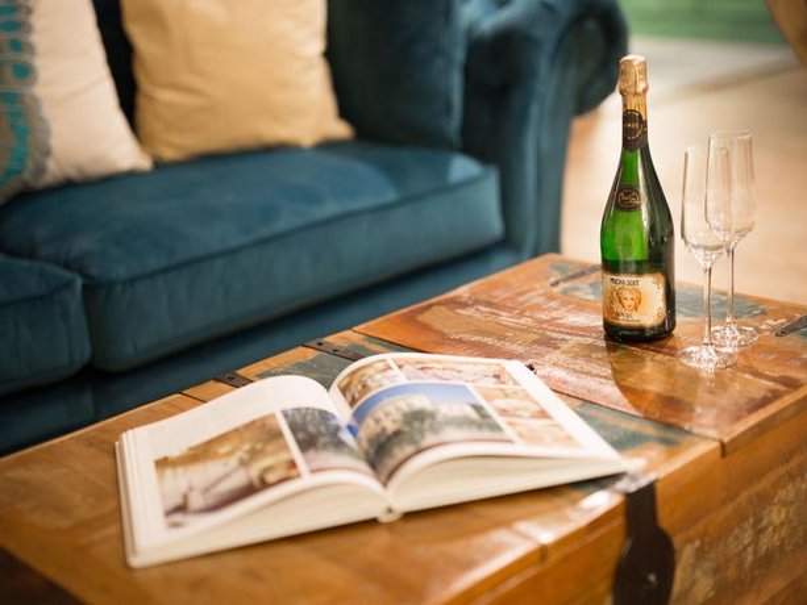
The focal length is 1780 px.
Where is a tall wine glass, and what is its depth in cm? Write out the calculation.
Location: (702, 245)
Opposite edges: (699, 147), (710, 371)
Apparent size = √((710 - 699)² + (371 - 147)²) = 224 px
Physical size ≈ 23.3 cm
Distance = focal length · physical size / apparent size = 1780 · 23.3 / 224 = 185.2 cm
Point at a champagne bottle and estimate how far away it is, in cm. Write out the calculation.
Location: (637, 229)
Opposite edges: (632, 55), (640, 339)
Apparent size = √((640 - 632)² + (339 - 55)²) = 284 px
Physical size ≈ 30.3 cm
Distance = focal length · physical size / apparent size = 1780 · 30.3 / 284 = 189.9 cm
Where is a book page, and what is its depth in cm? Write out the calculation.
Location: (454, 412)
Opposite edges: (333, 399), (615, 454)
Apparent size = √((615 - 333)² + (454 - 399)²) = 287 px
Physical size ≈ 27.2 cm
Distance = focal length · physical size / apparent size = 1780 · 27.2 / 287 = 168.7 cm
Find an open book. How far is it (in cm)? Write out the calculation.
Location: (345, 453)
Opposite edges: (120, 488), (578, 417)
Apparent size = √((578 - 120)² + (488 - 417)²) = 463 px
Physical size ≈ 42.4 cm
Distance = focal length · physical size / apparent size = 1780 · 42.4 / 463 = 163.0 cm
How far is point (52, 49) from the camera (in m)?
2.549
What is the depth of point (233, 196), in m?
2.512
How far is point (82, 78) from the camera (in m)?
2.588
